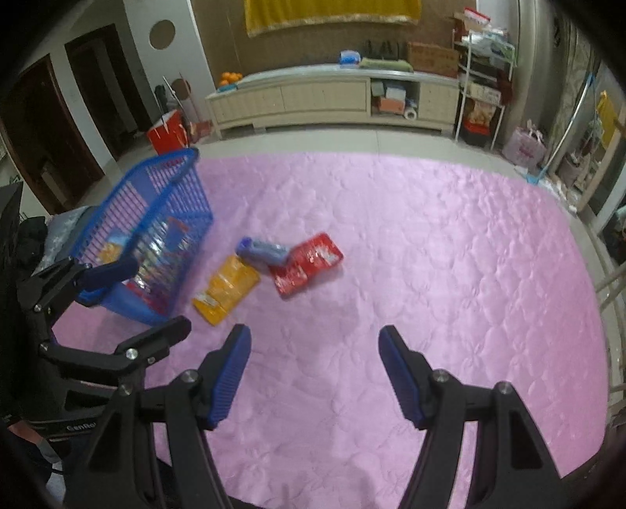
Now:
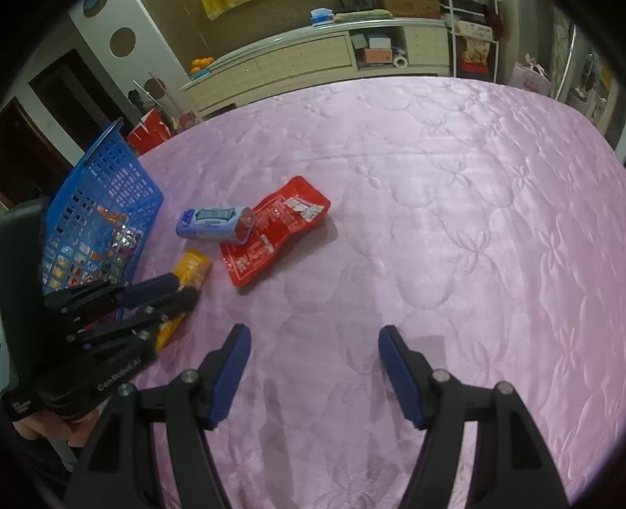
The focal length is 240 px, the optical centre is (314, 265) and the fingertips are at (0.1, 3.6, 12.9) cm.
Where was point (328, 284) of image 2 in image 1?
[337, 301]
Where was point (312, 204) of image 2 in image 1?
[332, 254]
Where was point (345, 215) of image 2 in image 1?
[350, 264]
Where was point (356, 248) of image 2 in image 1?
[354, 283]
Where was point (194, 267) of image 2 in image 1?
[244, 275]
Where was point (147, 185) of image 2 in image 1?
[204, 206]
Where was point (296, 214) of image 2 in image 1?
[322, 258]
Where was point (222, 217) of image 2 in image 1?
[276, 250]
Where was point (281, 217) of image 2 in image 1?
[312, 258]
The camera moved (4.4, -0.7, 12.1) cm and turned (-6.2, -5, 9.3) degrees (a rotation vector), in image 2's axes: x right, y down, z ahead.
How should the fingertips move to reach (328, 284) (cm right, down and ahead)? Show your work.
Match in image 1: (337, 301)
Lens distortion: small
Corrected for the turn = (337, 301) rotated by (6.2, 5, -9.3) degrees = (361, 269)
Disparity in x = 361 - 328 = 33 px
Pixels from centre = 361 - 314 = 47 px
Depth = (focal length * move right - pixels from centre * move ahead) / disparity = (240 * 4.4 - 47 * 12.1) / 33 = (1056 - 568.7) / 33 = 487.3 / 33 = 14.8 cm
Right of the camera = (x - centre x) * depth / focal length = (328 - 314) * 14.8 / 240 = 0.9 cm
Down from the camera = (y - centre y) * depth / focal length = (284 - 265) * 14.8 / 240 = 1.2 cm
Offset = (right, down, depth) - fingertips = (0.9, 1.2, 14.8) - (0.1, 3.6, 12.9) = (0.8, -2.4, 1.9) cm
Would the fingertips close on that exact spot? no
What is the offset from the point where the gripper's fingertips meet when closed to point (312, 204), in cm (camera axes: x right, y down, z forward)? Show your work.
Match in image 1: (332, 254)
Lens distortion: small
Corrected for the turn = (332, 254) rotated by (6.2, 5, -9.3) degrees = (349, 223)
Disparity in x = 349 - 312 = 37 px
Pixels from centre = 349 - 314 = 35 px
Depth = (focal length * move right - pixels from centre * move ahead) / disparity = (240 * 4.4 - 35 * 12.1) / 37 = (1056 - 423.5) / 37 = 632.5 / 37 = 17.1 cm
Right of the camera = (x - centre x) * depth / focal length = (312 - 314) * 17.1 / 240 = -0.1 cm
Down from the camera = (y - centre y) * depth / focal length = (204 - 265) * 17.1 / 240 = -4.3 cm
Offset = (right, down, depth) - fingertips = (-0.1, -4.3, 17.1) - (0.1, 3.6, 12.9) = (-0.2, -7.9, 4.2) cm
Would the fingertips close on that exact spot? no
